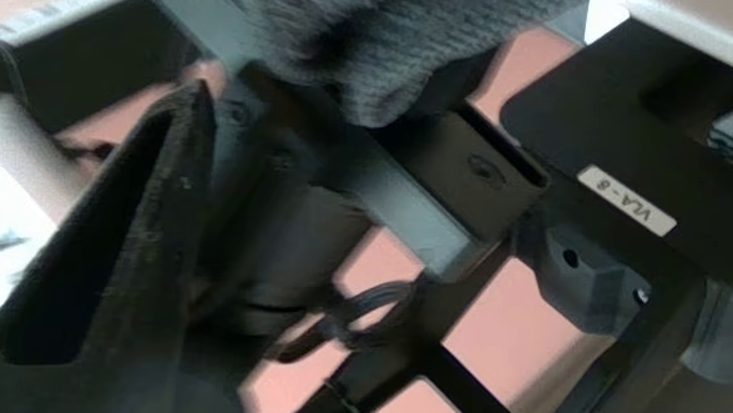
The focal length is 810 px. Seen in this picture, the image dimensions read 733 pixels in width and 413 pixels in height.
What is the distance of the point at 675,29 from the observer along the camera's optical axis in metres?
0.308

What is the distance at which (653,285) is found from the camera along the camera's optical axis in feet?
0.888

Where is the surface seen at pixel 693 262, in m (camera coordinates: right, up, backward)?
(0.112, -0.019, -0.270)

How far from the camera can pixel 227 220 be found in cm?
21.0

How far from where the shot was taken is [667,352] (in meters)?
0.281

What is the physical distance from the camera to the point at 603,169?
0.983 feet

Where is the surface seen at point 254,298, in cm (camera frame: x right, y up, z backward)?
(-3.0, -2.5, -22.5)

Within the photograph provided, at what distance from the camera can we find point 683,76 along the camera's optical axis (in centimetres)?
33.3

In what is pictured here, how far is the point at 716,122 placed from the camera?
1.085 feet

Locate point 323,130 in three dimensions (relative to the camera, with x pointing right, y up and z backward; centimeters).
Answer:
(-1.0, 1.8, -18.9)

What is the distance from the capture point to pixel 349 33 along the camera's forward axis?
147 mm

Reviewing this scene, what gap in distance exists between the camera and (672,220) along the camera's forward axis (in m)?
0.282
